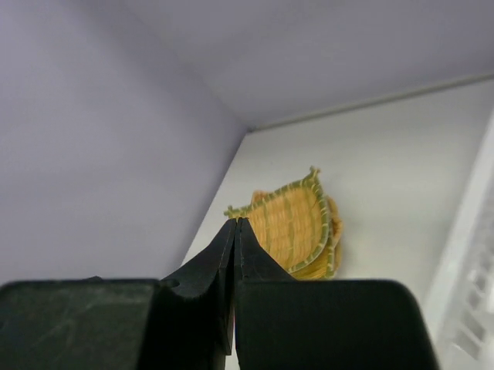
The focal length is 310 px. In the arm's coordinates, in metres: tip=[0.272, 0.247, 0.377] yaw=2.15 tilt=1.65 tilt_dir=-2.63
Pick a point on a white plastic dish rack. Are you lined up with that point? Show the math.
White plastic dish rack: at (458, 308)
Spot straight below the gripper: below the picture
Gap right in the picture ≈ 0.055 m
Gap up in the picture ≈ 0.014 m
Picture right, in the arm's axes = (cos(yaw), sin(yaw)) = (cos(2.15), sin(2.15)) = (-0.547, 0.837)
Picture up, in the arm's axes = (-sin(yaw), cos(yaw)) = (-0.837, -0.547)
Move = gap right × picture right + gap up × picture up = 0.055 × (-0.547, 0.837) + 0.014 × (-0.837, -0.547) = (-0.042, 0.038) m
Target = tip + move = (0.272, 0.247) + (-0.042, 0.038) = (0.230, 0.285) m
Length of the move = √((-0.042)² + 0.038²) = 0.057 m
Lined up (within 0.02 m)? 0.057 ≥ 0.02, so no
